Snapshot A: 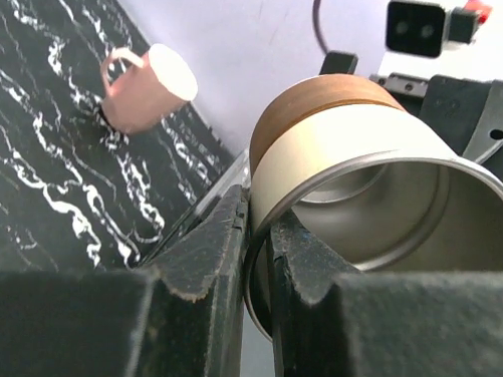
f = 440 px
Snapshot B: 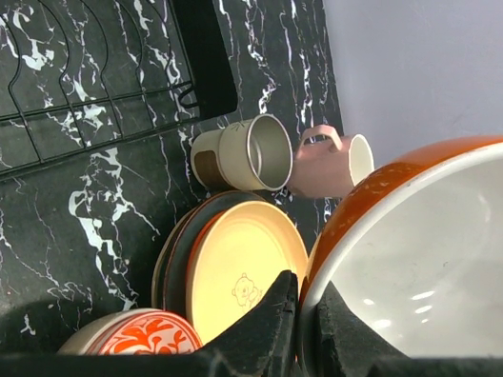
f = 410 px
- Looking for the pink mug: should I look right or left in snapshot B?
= right
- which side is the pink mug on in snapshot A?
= left
